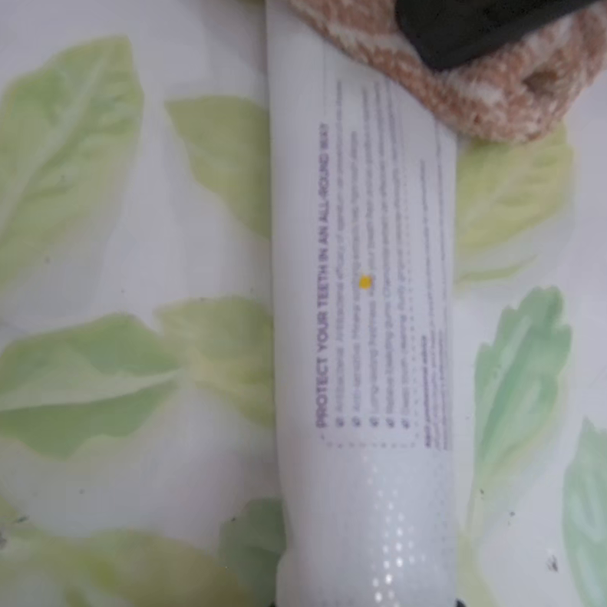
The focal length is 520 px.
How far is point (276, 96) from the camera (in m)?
0.106
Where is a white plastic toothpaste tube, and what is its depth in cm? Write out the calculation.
Location: (362, 149)
Edge pixels: (276, 394), (449, 391)
Apparent span = sqrt((449 - 276)^2 + (394 - 391)^2) = 173 px
True span ≈ 3.3 cm
Distance = focal length * true span / apparent span = 520 * 3.3 / 173 = 9.9 cm
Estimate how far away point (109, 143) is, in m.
0.103
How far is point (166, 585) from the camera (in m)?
0.093
